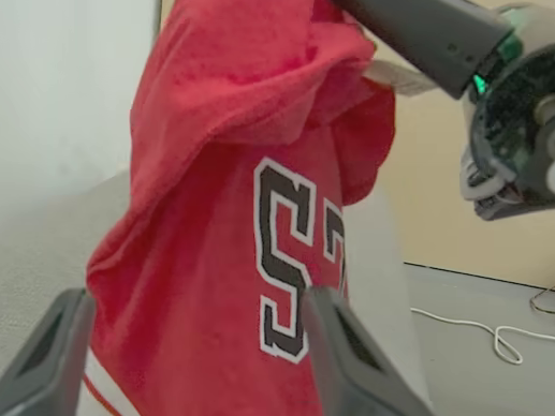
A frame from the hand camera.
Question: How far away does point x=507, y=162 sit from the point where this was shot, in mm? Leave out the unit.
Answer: 165

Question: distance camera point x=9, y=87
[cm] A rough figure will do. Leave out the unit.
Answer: 91

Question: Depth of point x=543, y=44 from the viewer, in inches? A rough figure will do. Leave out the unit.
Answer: 6

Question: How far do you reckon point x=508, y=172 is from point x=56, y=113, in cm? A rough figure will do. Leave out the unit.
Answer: 108

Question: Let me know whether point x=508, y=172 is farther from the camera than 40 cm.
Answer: No

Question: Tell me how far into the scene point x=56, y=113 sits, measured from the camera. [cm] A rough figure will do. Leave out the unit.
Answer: 109

